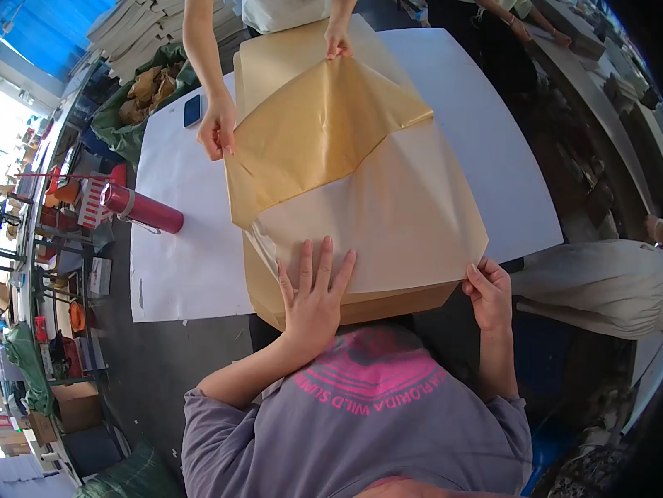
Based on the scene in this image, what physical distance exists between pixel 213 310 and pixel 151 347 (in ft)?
4.39

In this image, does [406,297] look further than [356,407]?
Yes

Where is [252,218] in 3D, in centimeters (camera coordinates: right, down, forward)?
(-10.8, -4.2, 33.6)

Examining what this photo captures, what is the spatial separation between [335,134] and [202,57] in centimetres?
29.0

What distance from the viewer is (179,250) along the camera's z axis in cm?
59.3

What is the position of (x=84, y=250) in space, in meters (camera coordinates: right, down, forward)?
(-2.234, 0.021, 1.500)

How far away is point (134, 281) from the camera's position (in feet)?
2.00

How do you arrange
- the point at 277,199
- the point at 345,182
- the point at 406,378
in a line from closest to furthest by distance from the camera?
the point at 406,378 < the point at 277,199 < the point at 345,182

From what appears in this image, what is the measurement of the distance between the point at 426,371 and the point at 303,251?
0.775ft

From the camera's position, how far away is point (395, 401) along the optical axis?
24.3 centimetres

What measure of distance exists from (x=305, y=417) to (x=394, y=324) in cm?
35.2

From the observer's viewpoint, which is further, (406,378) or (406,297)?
(406,297)

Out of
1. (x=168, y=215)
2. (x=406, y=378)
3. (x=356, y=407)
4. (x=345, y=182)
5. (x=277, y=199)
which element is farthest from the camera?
(x=168, y=215)

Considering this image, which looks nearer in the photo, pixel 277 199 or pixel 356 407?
pixel 356 407

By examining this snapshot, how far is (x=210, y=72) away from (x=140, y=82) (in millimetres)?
1192

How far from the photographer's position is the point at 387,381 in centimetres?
28.2

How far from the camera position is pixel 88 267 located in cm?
148.0

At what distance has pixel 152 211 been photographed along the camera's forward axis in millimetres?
505

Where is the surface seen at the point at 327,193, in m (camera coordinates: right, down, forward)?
(-0.006, -0.090, 0.403)

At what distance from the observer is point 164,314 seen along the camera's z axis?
565mm

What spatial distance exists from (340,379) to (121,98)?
70.50 inches

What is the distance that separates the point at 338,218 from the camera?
0.39 m

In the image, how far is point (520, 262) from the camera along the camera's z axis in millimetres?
969
